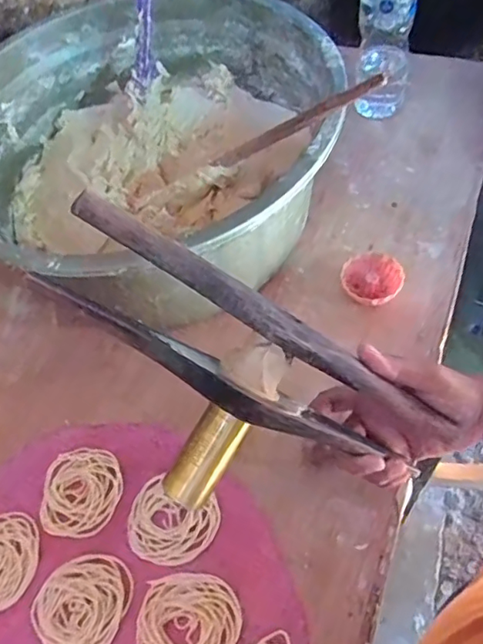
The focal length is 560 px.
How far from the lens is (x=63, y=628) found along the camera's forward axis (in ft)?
1.450

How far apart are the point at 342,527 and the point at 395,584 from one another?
95.2 centimetres

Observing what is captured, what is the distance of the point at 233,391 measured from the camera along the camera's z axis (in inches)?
14.12

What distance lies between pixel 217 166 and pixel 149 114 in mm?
182

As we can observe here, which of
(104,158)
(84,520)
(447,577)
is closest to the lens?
(84,520)

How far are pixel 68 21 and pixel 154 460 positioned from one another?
53.3cm

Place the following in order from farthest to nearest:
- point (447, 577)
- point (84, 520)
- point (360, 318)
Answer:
point (447, 577)
point (360, 318)
point (84, 520)

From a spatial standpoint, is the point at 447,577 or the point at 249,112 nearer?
the point at 249,112

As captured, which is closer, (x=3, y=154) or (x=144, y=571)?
(x=144, y=571)

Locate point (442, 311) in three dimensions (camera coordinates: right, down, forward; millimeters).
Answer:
(202, -10, 560)

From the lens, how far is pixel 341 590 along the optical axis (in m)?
0.438

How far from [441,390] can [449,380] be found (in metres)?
0.012

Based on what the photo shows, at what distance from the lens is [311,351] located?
1.168 feet

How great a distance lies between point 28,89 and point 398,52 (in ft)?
1.523

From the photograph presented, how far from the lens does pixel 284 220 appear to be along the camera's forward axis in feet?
1.763

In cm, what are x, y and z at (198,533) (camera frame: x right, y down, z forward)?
(-3.7, 17.9, 47.7)

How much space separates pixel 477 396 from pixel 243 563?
0.229m

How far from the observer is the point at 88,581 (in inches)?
18.15

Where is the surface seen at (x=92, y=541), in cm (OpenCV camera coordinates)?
(-12.8, 18.8, 48.3)

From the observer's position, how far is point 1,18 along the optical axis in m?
1.009

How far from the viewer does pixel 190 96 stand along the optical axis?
26.98 inches

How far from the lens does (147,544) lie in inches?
18.71
